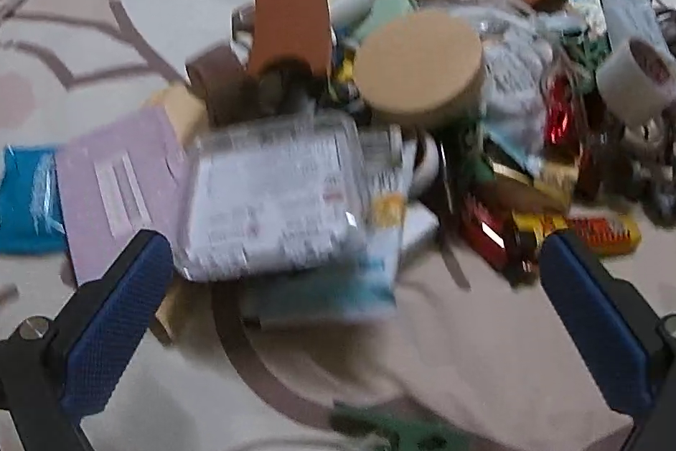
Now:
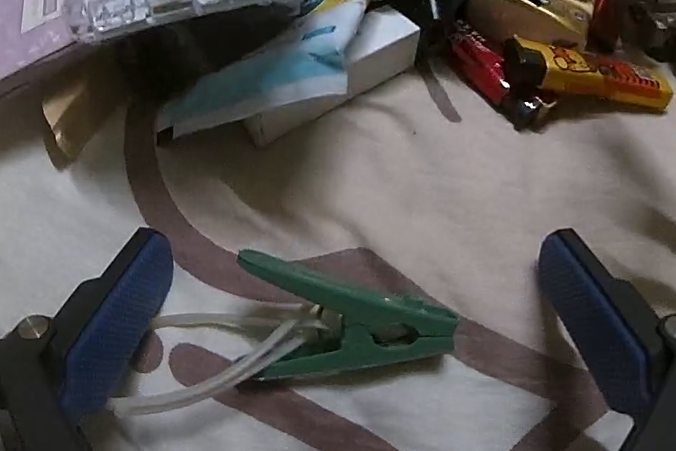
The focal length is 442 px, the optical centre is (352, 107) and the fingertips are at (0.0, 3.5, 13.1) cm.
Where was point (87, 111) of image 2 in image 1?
[182, 303]
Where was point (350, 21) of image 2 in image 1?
[393, 250]
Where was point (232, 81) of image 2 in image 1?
[307, 293]
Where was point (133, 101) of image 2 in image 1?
[214, 290]
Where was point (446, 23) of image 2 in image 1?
[459, 206]
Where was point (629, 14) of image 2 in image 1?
[610, 167]
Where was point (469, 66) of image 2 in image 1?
[477, 237]
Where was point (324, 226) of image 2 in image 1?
[378, 381]
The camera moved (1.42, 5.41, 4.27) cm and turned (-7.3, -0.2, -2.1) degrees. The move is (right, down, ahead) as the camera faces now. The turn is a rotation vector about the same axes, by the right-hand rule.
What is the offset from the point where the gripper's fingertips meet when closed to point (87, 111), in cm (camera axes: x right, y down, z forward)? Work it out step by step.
Match in image 1: (182, 303)
Lens distortion: too large to triangulate
Depth by eye ~ 12.0 cm
Right of the camera ~ -8.3 cm
Down from the camera ~ 0.1 cm
From the fingertips = (right, down, depth) - fingertips = (-8.3, 0.1, 12.0) - (0.0, 3.5, 13.1) = (-8.3, -3.4, -1.1) cm
Between the fingers? no
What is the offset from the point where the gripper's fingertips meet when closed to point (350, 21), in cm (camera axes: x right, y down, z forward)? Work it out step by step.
Match in image 1: (393, 250)
Lens distortion: small
Corrected for the turn = (393, 250) rotated by (7.3, 0.2, 2.1) degrees = (389, 191)
Shift in y = 191 - 21 = 170 px
Pixels from centre = 191 - 107 = 84 px
Depth = (focal length * move down - pixels from centre * move ahead) / shift = (442 * 5.41 - 84 * 4.27) / 170 = (2391.22 - 358.68) / 170 = 2032.54 / 170 = 12.0 cm
Right of the camera = (x - centre x) * depth / focal length = (350 - 352) * 12.0 / 442 = -0.1 cm
Down from the camera = (y - centre y) * depth / focal length = (21 - 107) * 12.0 / 442 = -2.3 cm
From the fingertips = (right, down, depth) - fingertips = (-0.1, -2.3, 12.0) - (0.0, 3.5, 13.1) = (-0.1, -5.8, -1.1) cm
Between the fingers? no
